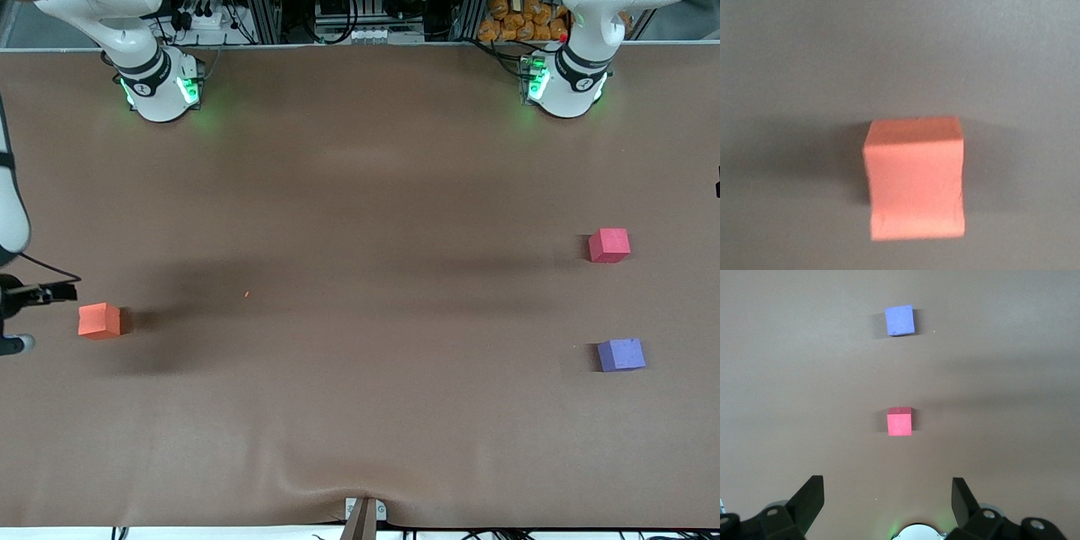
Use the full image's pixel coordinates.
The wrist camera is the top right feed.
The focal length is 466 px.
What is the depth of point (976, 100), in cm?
32.0
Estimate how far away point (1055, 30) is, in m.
0.300
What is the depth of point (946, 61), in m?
0.311
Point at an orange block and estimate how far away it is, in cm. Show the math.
Pixel: (913, 180)
Edge pixels: (867, 180), (962, 176)
Apparent span = √((962 - 867)² + (180 - 176)²) = 95 px
Real span ≈ 5.7 cm
Distance from the camera = focal length · real span / apparent span = 466 · 5.7 / 95 = 28.0 cm
